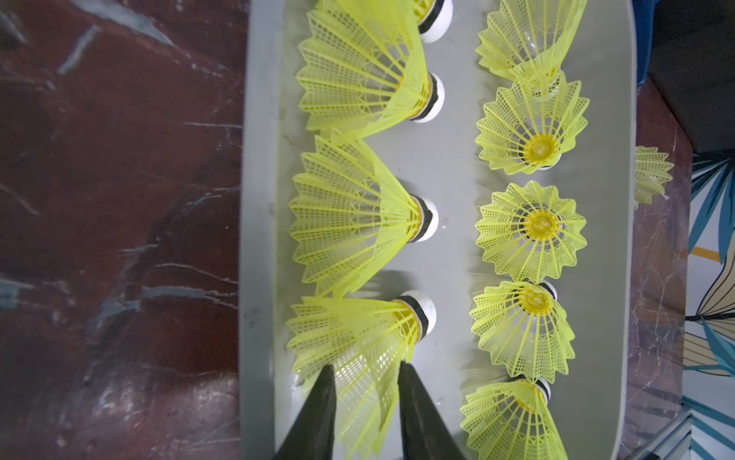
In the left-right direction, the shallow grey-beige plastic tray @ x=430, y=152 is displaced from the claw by 4 centimeters to the right.
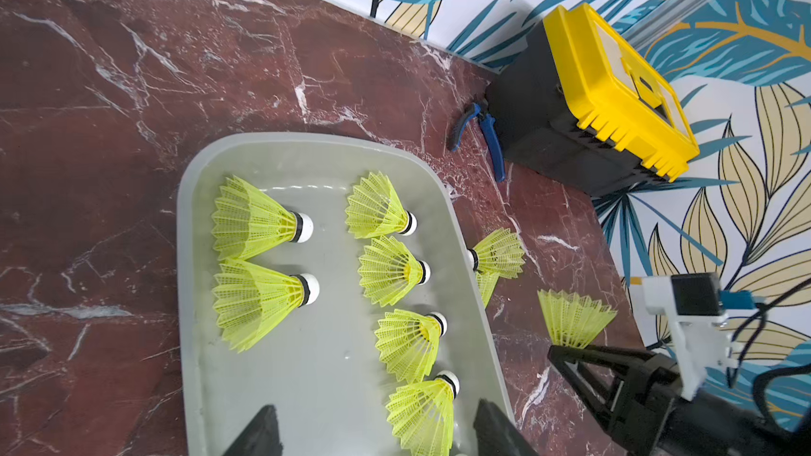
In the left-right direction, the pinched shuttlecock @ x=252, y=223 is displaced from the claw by 9 centimeters to the left.
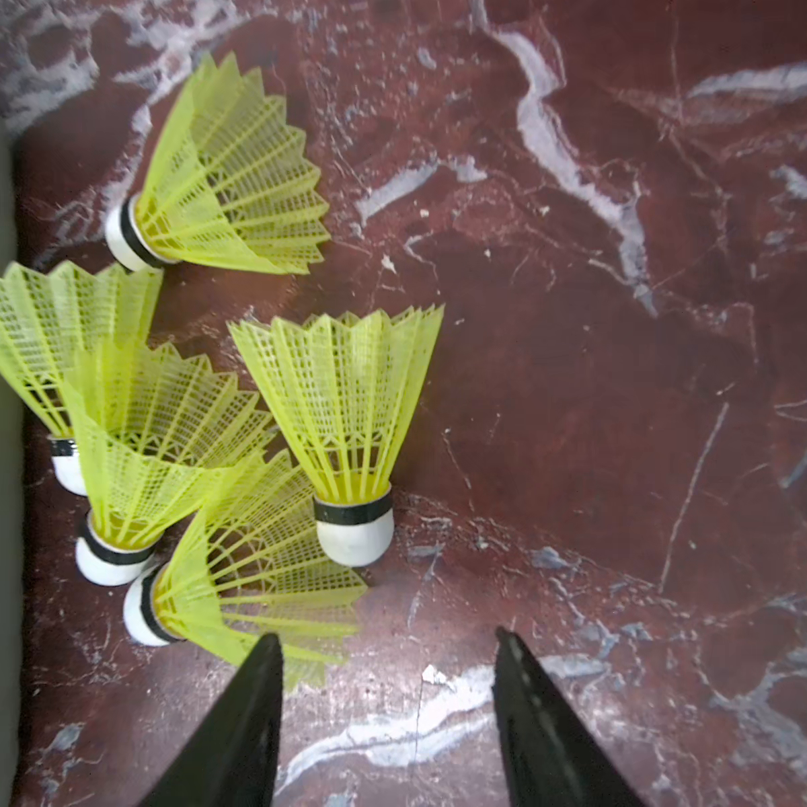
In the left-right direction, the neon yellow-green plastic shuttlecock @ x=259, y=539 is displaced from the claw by 5 centimeters to the left.
